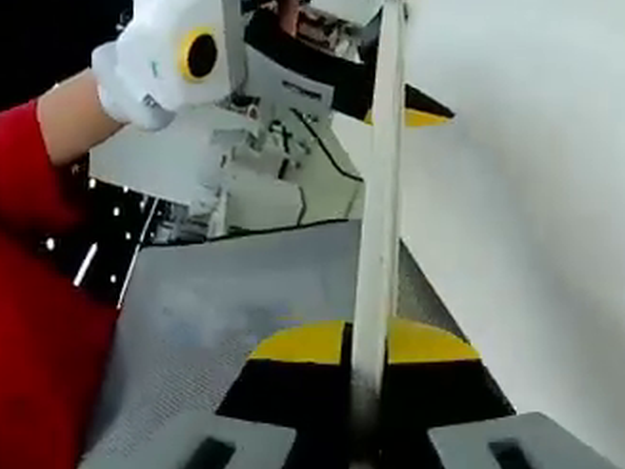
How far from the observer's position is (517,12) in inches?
9.33

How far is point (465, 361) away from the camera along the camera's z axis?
0.090 meters

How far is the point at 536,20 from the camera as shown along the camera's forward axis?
216 millimetres

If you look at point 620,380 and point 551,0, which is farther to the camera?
point 551,0

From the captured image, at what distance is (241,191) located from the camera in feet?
10.955

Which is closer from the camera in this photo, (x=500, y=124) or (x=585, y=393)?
(x=585, y=393)

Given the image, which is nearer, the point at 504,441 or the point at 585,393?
the point at 504,441

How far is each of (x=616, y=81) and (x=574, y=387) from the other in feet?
0.523

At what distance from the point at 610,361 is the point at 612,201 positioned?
78mm

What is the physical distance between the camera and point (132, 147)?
3324 mm

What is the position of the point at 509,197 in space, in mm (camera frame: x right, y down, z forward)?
(124, -19, 234)

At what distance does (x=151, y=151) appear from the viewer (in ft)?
11.001

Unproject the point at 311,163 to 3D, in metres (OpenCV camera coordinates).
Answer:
(-0.009, -0.628, 3.523)

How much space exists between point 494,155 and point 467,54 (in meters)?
0.108

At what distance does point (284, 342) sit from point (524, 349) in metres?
0.163

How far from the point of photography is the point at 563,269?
0.184 metres

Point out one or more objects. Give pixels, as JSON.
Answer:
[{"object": "lid", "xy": [378, 212]}]

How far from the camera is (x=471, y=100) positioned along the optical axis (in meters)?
0.289
